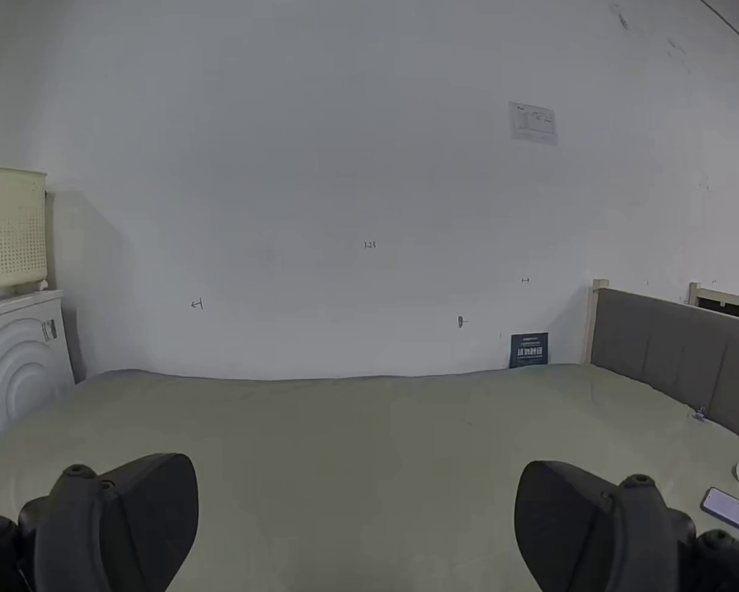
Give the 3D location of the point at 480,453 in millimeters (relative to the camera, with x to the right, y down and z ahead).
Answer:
(249, 349, 689)

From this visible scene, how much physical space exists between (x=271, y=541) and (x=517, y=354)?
3.752 ft

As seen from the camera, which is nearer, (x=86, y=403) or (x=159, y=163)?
(x=86, y=403)

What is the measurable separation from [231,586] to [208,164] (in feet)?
4.061

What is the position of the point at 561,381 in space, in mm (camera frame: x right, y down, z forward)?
(665, 291, 1045)

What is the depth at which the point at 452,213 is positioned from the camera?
1197 millimetres

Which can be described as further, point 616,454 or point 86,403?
point 86,403

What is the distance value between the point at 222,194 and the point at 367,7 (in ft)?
3.125

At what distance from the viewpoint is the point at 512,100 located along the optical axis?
3.778 ft

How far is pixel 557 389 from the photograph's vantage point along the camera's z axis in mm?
996

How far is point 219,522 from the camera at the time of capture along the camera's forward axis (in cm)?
45.9

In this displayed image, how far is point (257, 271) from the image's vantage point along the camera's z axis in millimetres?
1167

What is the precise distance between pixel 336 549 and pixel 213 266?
3.338 feet

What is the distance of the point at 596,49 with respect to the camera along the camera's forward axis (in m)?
1.121

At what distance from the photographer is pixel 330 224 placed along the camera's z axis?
1.169m

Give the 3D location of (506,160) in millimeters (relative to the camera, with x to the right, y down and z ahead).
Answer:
(522, -519, 1184)

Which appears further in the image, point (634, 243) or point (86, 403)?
point (634, 243)

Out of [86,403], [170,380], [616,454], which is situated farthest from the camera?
[170,380]

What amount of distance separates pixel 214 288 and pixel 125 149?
707 millimetres

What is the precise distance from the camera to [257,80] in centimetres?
107.8

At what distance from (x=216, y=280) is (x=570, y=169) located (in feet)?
4.790

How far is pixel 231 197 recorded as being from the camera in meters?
1.129

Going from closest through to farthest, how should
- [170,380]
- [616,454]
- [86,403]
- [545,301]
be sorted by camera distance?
[616,454], [86,403], [170,380], [545,301]
